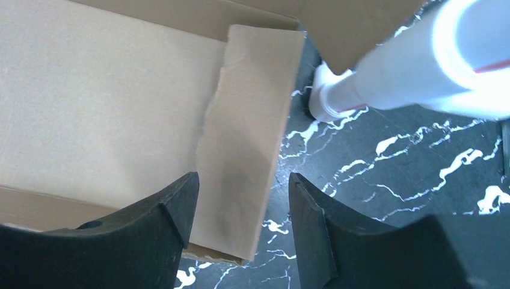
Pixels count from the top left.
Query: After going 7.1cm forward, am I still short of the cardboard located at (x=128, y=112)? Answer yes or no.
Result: Yes
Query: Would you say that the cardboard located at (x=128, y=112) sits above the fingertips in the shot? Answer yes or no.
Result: Yes.
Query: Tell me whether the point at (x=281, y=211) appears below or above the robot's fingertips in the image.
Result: The point at (x=281, y=211) appears below the robot's fingertips in the image.
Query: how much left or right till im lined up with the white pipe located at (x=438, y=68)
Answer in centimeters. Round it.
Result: Estimate: 7cm to the right.
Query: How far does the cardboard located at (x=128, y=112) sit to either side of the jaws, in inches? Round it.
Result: It comes to 4in to the left.
